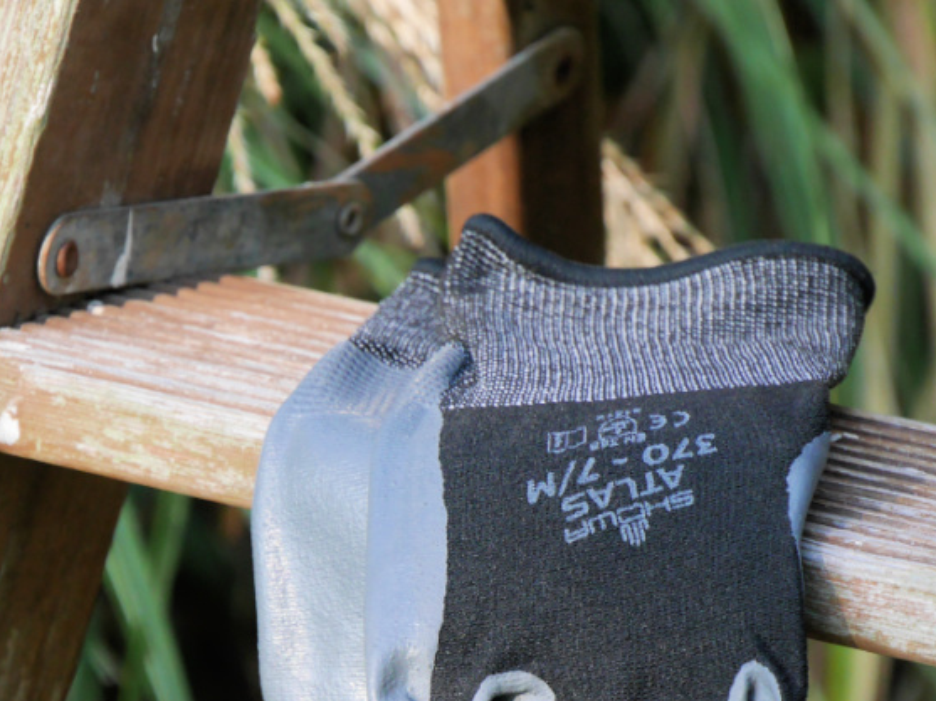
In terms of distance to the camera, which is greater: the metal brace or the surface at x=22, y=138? metal brace
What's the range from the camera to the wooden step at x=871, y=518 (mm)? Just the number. 639
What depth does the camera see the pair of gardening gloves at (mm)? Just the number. 628
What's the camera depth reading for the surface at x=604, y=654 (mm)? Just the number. 623
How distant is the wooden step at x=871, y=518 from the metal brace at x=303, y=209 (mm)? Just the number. 275
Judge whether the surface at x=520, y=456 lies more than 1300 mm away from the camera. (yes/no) no
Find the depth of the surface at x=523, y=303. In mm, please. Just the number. 752
